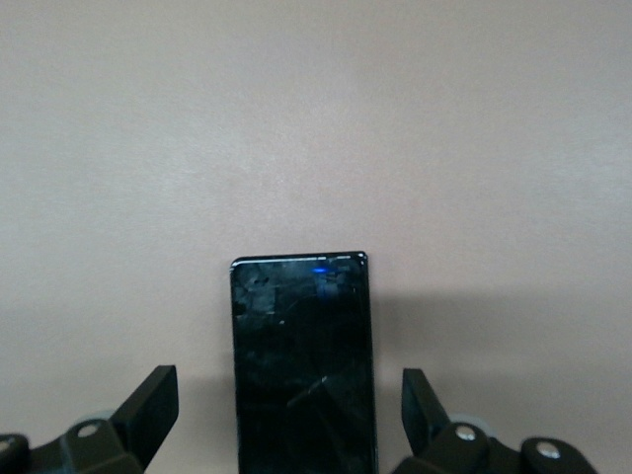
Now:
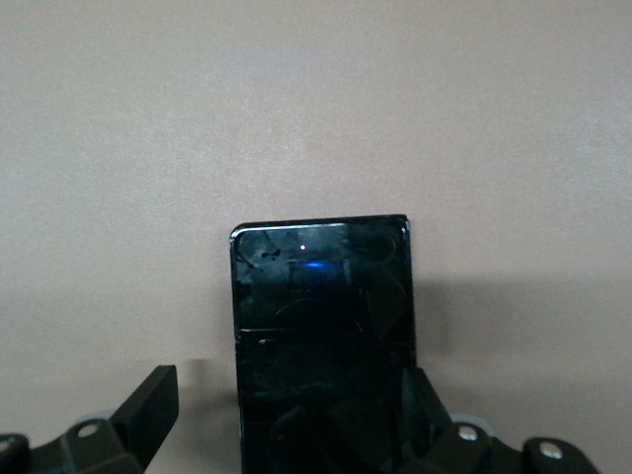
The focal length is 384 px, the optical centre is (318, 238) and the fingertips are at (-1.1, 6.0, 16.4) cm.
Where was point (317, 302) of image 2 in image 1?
[297, 318]
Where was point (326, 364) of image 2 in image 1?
[303, 366]
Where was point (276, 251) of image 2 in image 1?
[265, 279]
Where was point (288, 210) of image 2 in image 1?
[275, 246]
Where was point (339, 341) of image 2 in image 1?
[313, 347]
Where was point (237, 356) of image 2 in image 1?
[234, 360]
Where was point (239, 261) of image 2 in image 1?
[237, 286]
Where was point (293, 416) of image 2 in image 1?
[278, 405]
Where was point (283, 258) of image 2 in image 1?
[271, 284]
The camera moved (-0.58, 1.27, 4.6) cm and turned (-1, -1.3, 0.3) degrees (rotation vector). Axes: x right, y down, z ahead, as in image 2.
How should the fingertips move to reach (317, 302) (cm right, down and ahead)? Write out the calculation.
In image 1: (297, 318)
Lens distortion: small
Without the rotation = (297, 318) rotated by (1, 1.3, -0.3) degrees = (306, 311)
Shift in x = 306 - 317 = -11 px
Pixels from centre = 306 - 318 = -12 px
Depth = (focal length · move right - pixels from centre · move ahead) / shift = (384 · (-0.58) - (-12) · 4.6) / (-11) = (-222.72 - (-55.2)) / (-11) = -167.52 / (-11) = 15.2 cm
Right of the camera = (x - centre x) · depth / focal length = (317 - 318) · 15.2 / 384 = 0.0 cm
Down from the camera = (y - centre y) · depth / focal length = (302 - 238) · 15.2 / 384 = 2.5 cm
Offset = (right, down, depth) - fingertips = (0.0, 2.5, 15.2) - (-1.1, 6.0, 16.4) = (1.1, -3.5, -1.2) cm
Would the fingertips close on that exact spot? no
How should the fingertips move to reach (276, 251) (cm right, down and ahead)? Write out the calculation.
In image 1: (265, 279)
Lens distortion: small
Without the rotation = (265, 279) rotated by (1, 1.3, -0.3) degrees = (274, 272)
Shift in y = 272 - 251 = 21 px
Pixels from centre = 272 - 238 = 34 px
Depth = (focal length · move down - pixels from centre · move ahead) / shift = (384 · 1.27 - 34 · 4.6) / 21 = (487.68 - 156.4) / 21 = 331.28 / 21 = 15.8 cm
Right of the camera = (x - centre x) · depth / focal length = (276 - 318) · 15.8 / 384 = -1.7 cm
Down from the camera = (y - centre y) · depth / focal length = (251 - 238) · 15.8 / 384 = 0.5 cm
Offset = (right, down, depth) - fingertips = (-1.7, 0.5, 15.8) - (-1.1, 6.0, 16.4) = (-0.6, -5.5, -0.6) cm
Would the fingertips close on that exact spot? no
